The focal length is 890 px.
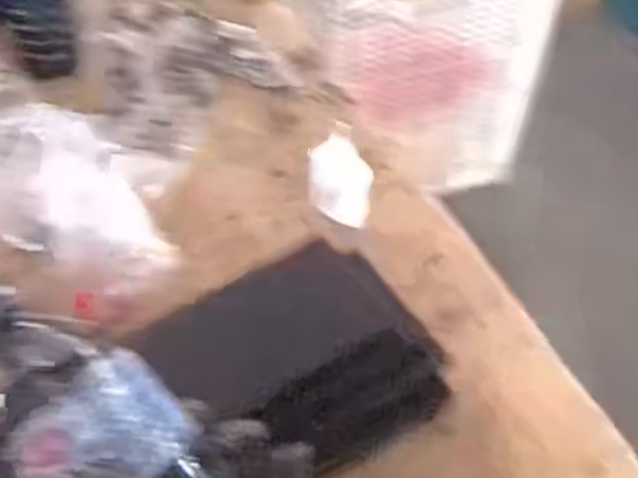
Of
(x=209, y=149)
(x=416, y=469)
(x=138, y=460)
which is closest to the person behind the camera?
(x=138, y=460)

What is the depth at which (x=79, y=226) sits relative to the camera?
67.8 centimetres

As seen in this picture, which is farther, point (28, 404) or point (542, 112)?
point (542, 112)

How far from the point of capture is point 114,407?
36.4 cm

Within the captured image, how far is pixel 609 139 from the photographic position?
1867mm

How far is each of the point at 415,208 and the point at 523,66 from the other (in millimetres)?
823

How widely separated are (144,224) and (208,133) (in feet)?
0.401

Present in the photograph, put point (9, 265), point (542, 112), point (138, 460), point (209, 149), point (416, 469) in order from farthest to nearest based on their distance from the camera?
point (542, 112), point (209, 149), point (9, 265), point (416, 469), point (138, 460)

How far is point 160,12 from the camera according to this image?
0.858 metres

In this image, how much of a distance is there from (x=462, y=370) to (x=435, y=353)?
5.7 cm

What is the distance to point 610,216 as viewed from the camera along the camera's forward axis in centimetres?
190.0

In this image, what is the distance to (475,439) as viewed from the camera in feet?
2.029

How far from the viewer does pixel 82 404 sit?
363mm

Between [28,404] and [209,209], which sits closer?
[28,404]

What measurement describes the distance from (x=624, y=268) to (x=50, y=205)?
1.497m

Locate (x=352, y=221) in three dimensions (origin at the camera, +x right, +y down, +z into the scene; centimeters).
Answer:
(2.7, -1.5, 72.0)

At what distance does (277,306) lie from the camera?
0.576 meters

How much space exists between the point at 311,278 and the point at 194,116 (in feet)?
0.869

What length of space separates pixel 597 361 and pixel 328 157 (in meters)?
1.402

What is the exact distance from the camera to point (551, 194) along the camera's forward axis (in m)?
1.952

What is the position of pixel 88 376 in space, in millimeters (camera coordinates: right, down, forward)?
(-94, 56, 367)

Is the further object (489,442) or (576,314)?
(576,314)

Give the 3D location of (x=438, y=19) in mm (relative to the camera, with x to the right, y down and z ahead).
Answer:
(188, -347, 1391)
